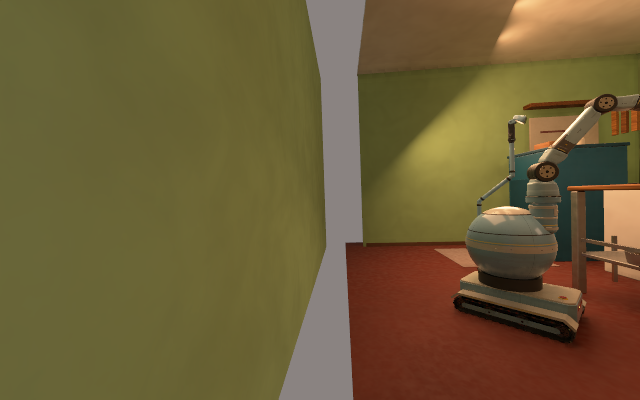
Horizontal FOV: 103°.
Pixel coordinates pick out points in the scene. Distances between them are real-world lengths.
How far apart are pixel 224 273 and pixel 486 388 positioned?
129.5cm

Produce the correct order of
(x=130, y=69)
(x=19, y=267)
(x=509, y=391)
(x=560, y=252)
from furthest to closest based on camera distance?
(x=560, y=252)
(x=509, y=391)
(x=130, y=69)
(x=19, y=267)

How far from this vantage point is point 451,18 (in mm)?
3004

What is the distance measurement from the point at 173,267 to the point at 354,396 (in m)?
1.091

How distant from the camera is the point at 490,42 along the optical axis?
352.2 centimetres

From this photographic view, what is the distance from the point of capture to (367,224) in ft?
14.341

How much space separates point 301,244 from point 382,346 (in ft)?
2.700

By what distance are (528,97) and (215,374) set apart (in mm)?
5393

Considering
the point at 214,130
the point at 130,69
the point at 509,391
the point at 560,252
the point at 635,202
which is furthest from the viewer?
the point at 560,252

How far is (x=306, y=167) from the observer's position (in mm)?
2291

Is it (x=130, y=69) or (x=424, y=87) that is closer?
(x=130, y=69)

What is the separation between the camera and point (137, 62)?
1.326ft

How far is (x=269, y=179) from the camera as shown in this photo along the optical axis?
111.5 centimetres

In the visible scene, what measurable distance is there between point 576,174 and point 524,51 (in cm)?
201.4

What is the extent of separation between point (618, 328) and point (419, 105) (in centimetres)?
355.0

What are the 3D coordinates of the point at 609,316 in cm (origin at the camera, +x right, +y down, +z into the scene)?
(198.1, 79.7, 176.6)

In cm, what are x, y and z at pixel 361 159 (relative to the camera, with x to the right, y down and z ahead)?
(70.1, -68.4, 435.7)

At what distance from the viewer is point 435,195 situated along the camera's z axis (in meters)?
4.263

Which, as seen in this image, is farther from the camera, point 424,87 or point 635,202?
point 424,87

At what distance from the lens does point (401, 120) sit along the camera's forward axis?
14.059 ft

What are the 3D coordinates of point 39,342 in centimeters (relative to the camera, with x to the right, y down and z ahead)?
(-28.6, 14.6, 26.4)

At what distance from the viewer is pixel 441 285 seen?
8.052 feet

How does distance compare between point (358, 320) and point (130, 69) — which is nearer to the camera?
point (130, 69)
